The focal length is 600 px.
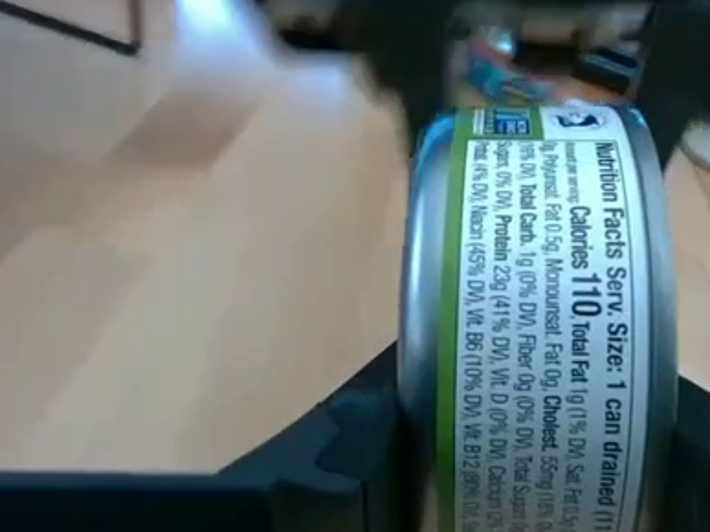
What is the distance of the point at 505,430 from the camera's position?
0.072 m

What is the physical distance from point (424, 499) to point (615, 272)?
39 millimetres

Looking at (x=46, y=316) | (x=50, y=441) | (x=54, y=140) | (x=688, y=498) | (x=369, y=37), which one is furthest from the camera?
(x=54, y=140)

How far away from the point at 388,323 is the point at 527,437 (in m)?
0.192

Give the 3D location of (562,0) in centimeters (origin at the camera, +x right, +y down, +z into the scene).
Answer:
(5.8, -7.4, 15.7)

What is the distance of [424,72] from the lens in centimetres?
16.3

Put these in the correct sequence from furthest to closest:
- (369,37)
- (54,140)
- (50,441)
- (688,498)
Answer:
(54,140) → (50,441) → (369,37) → (688,498)

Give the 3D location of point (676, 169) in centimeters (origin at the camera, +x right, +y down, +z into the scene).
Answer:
(25.6, -7.7, 44.0)

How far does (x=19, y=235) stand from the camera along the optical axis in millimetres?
256

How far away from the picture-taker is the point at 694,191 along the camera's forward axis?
42.1 cm

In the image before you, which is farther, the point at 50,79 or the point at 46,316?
the point at 50,79

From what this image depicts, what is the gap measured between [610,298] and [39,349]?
20.7 cm

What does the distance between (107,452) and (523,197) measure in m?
0.173

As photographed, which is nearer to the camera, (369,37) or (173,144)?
(369,37)

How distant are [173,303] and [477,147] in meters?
0.189

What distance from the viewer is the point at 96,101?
1.085 feet

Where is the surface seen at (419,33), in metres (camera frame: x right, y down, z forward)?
(0.018, -0.063, 0.159)

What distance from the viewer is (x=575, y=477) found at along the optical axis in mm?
71

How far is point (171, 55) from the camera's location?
1.249 feet

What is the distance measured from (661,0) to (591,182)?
0.337 feet

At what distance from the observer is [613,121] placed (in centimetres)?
8.3

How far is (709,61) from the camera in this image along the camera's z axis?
5.46 inches

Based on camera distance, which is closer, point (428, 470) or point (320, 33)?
point (428, 470)
